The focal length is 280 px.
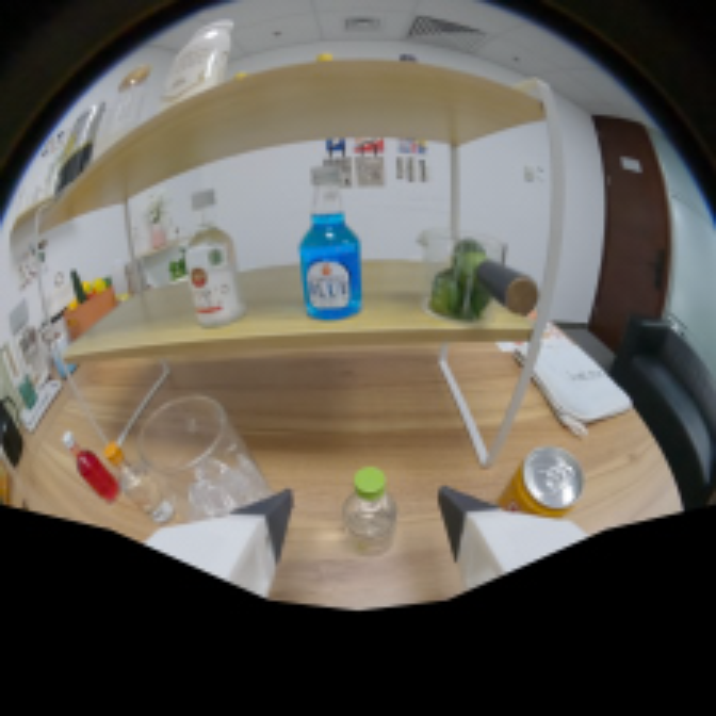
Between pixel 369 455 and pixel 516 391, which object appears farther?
pixel 369 455

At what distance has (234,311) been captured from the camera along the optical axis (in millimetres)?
183

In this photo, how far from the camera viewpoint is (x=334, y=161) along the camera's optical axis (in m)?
1.49

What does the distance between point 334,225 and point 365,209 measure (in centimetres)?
178.9

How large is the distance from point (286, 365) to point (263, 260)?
1690mm

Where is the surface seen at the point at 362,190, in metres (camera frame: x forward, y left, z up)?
(1.611, -0.031, 1.130)

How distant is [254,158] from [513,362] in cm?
197.6

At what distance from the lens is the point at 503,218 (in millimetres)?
1689

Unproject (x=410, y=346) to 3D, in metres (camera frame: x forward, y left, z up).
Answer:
(0.465, -0.089, 0.022)

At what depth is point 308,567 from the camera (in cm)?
17.6

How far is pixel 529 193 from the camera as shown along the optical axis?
1552 millimetres

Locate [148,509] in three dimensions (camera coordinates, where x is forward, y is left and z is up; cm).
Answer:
(17.1, 19.4, -13.9)

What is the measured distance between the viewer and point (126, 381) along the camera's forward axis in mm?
394

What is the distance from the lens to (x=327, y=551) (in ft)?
0.62

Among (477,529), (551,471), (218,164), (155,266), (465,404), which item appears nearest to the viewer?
(477,529)

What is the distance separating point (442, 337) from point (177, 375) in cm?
44.0

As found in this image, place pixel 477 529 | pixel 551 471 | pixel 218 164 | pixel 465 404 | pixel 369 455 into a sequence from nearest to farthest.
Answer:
pixel 477 529 < pixel 551 471 < pixel 369 455 < pixel 465 404 < pixel 218 164

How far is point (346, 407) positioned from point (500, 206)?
206.3 centimetres

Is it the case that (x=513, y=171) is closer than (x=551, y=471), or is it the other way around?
(x=551, y=471)

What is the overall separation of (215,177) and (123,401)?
1882mm

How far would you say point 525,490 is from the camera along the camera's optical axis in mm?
136

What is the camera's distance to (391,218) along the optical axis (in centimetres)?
171.9

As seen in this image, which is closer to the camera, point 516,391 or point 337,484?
point 516,391
